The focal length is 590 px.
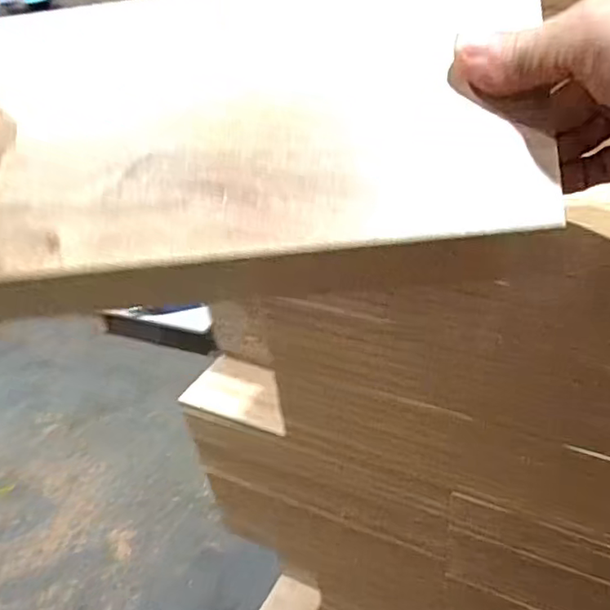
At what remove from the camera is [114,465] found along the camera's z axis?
214.5 centimetres

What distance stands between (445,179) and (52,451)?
2304mm

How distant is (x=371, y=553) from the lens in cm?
71.4

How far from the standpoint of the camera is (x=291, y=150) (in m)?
0.274

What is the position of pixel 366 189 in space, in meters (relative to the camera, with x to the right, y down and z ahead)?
(0.027, -0.049, 0.262)

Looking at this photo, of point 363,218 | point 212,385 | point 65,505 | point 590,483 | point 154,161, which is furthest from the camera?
point 65,505

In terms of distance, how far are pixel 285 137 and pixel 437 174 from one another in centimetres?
7.0

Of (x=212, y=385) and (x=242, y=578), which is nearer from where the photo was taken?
(x=212, y=385)

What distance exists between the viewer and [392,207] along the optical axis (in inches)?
10.18

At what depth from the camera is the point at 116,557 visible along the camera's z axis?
5.931ft

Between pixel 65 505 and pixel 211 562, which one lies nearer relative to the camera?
pixel 211 562

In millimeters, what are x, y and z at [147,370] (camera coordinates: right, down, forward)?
(-681, 291, 2587)

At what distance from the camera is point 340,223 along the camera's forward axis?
26.0 cm

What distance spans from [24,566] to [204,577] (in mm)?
604

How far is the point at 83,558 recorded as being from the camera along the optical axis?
182.3 centimetres

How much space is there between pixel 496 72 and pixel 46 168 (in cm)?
20.7

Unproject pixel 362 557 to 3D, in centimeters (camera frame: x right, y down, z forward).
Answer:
(7.5, 32.6, 72.3)

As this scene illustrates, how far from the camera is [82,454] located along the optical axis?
221.1 cm

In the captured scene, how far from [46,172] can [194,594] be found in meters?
1.653

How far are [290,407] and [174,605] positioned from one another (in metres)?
1.396

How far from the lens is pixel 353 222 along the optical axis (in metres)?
0.259

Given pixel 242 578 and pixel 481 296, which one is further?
pixel 242 578

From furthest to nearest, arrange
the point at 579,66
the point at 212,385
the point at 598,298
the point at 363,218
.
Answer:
1. the point at 212,385
2. the point at 598,298
3. the point at 363,218
4. the point at 579,66
